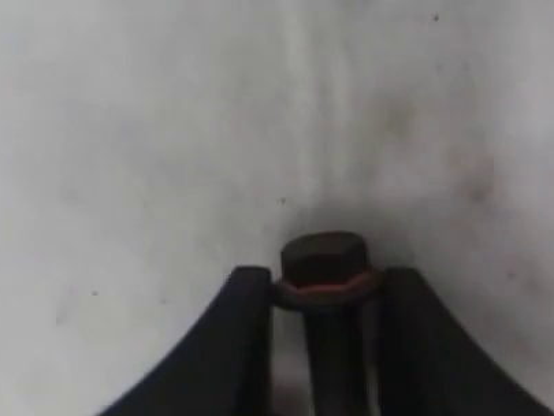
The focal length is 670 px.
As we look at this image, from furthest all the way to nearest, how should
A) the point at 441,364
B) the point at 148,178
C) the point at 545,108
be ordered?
1. the point at 148,178
2. the point at 545,108
3. the point at 441,364

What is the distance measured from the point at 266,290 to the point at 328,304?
0.010 m

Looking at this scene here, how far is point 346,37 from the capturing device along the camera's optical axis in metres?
0.126

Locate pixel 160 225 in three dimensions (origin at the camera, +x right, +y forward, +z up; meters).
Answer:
(-0.024, 0.142, -0.003)

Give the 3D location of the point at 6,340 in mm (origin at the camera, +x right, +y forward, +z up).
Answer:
(-58, 154, -28)

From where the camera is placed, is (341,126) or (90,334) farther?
(90,334)

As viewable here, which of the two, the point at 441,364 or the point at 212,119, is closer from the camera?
the point at 441,364

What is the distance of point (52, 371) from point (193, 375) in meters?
0.080

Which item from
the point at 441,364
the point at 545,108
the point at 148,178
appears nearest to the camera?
the point at 441,364

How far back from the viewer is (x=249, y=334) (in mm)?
93

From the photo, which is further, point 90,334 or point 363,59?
point 90,334

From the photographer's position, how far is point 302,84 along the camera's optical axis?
5.11 inches

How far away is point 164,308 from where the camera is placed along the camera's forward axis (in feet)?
0.473

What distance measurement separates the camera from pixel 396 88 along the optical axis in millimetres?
125

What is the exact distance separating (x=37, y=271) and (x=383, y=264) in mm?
74

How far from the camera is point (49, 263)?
149 mm

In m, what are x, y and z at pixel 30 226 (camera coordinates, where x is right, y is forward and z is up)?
(-0.052, 0.149, -0.004)

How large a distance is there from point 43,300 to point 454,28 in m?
0.102

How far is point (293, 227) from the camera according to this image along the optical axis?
0.135 meters

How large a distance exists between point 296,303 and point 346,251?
0.012 m

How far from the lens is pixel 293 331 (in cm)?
13.4

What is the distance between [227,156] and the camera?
136 mm

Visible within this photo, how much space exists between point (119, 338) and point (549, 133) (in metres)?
0.096
